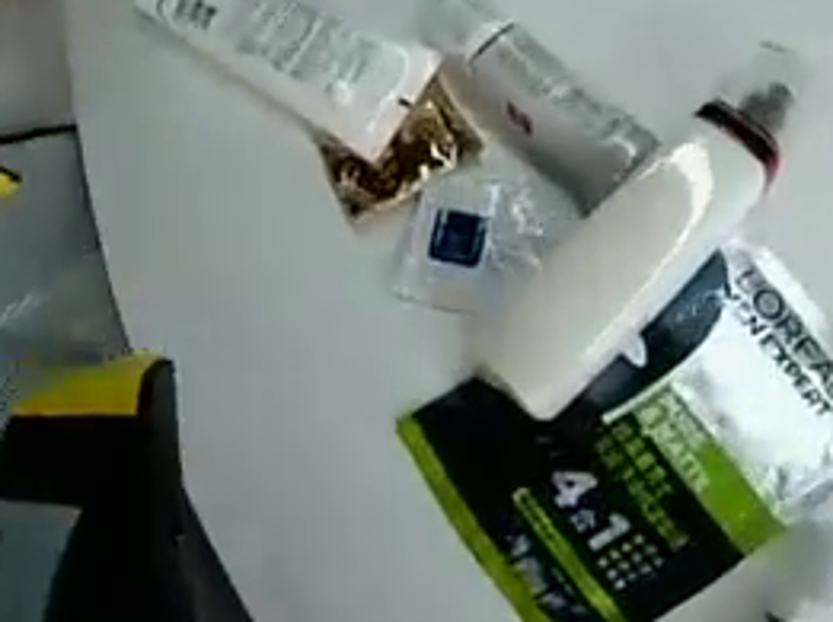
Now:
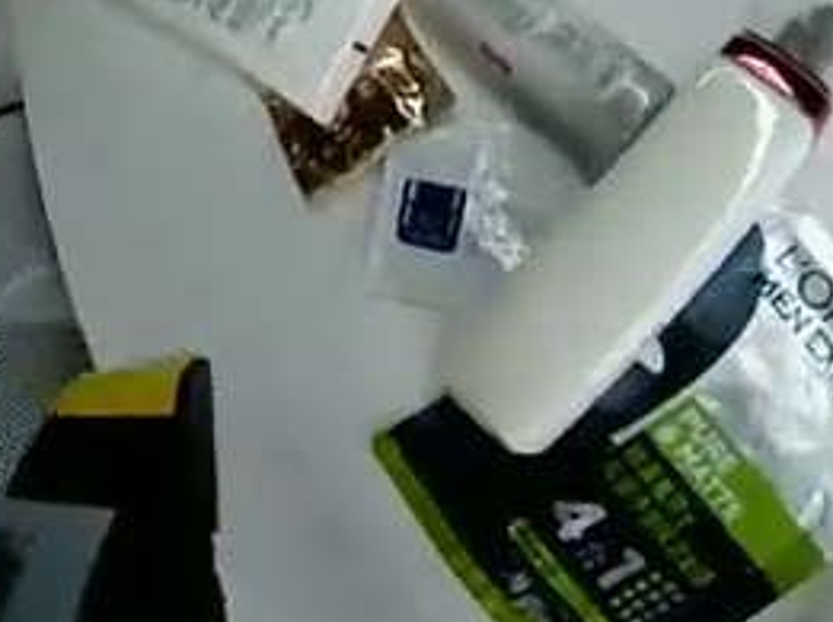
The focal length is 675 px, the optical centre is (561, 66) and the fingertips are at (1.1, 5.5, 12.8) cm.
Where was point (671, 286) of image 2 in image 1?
[653, 287]
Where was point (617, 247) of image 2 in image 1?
[604, 264]
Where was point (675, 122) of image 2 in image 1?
[654, 169]
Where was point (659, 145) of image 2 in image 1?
[640, 185]
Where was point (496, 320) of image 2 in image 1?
[513, 319]
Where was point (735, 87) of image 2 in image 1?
[705, 143]
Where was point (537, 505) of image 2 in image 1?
[539, 475]
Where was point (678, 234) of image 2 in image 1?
[658, 247]
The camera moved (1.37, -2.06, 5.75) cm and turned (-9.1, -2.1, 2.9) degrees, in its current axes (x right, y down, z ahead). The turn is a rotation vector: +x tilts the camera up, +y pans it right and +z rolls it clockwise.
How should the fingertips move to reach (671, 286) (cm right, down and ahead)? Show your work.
In image 1: (653, 287)
Lens distortion: small
Without the rotation = (653, 287) rotated by (9.1, 2.1, -2.9) degrees = (683, 169)
Shift in y = 169 - 286 = -117 px
Pixels from centre = 169 - 66 = 103 px
Depth = (focal length * move down - pixels from centre * move ahead) / shift = (675 * (-2.06) - 103 * 5.75) / (-117) = (-1390.5 - 592.25) / (-117) = -1982.75 / (-117) = 16.9 cm
Right of the camera ~ 2.9 cm
Down from the camera ~ 5.8 cm
Offset = (right, down, depth) - fingertips = (2.9, 5.8, 16.9) - (1.1, 5.5, 12.8) = (1.8, 0.3, 4.1) cm
Would closing now pinch that exact spot? no
